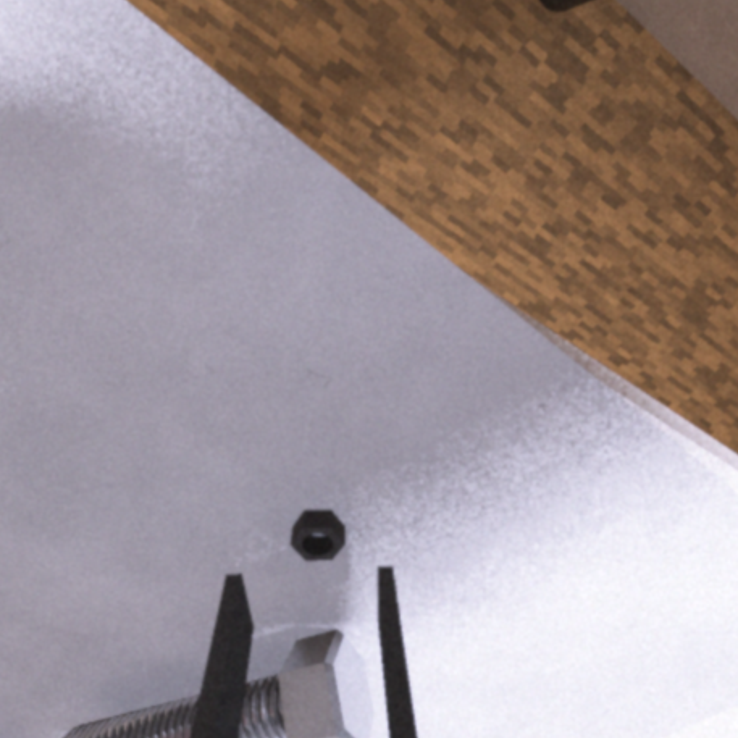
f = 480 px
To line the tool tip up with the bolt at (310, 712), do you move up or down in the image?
Down
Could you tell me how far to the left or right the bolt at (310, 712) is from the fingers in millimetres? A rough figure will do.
Left 2 millimeters
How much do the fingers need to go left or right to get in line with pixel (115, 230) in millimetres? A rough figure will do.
Left 35 millimeters
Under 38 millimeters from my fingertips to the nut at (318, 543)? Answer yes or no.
Yes
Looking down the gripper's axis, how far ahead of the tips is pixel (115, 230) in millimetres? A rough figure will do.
17 millimeters
